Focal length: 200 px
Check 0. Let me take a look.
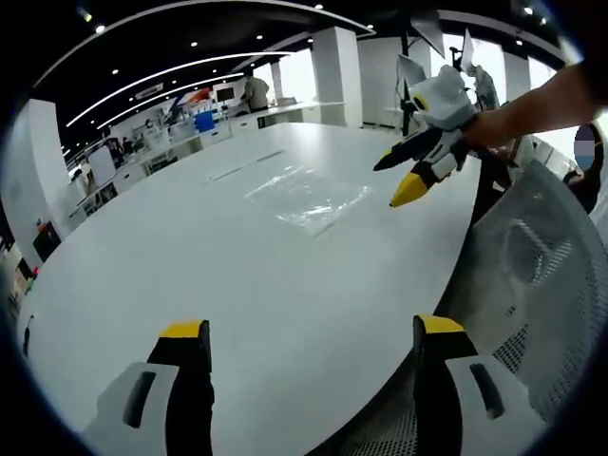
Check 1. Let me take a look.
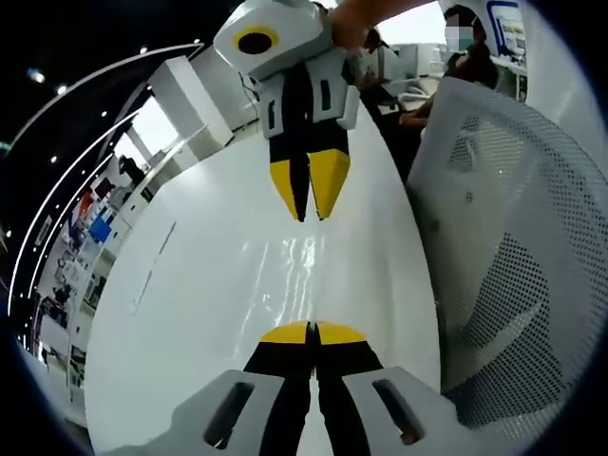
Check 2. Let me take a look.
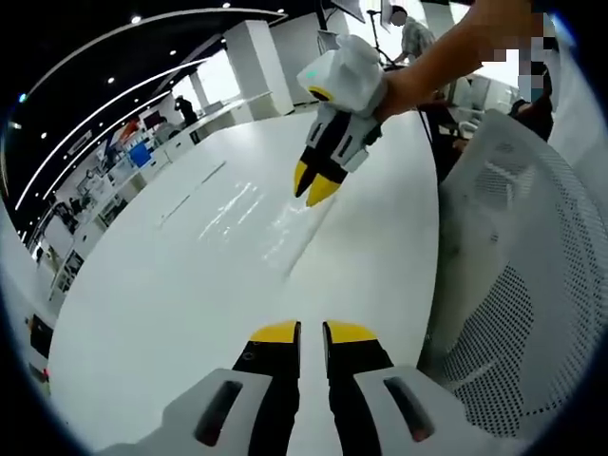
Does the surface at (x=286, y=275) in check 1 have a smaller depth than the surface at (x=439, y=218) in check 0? yes
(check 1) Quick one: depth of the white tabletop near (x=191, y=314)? about 24.7 cm
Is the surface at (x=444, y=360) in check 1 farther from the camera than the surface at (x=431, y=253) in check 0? no
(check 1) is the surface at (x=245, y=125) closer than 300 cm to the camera no
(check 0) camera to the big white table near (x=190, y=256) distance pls about 28.2 cm
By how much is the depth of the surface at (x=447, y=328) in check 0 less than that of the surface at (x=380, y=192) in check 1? 21.2 cm
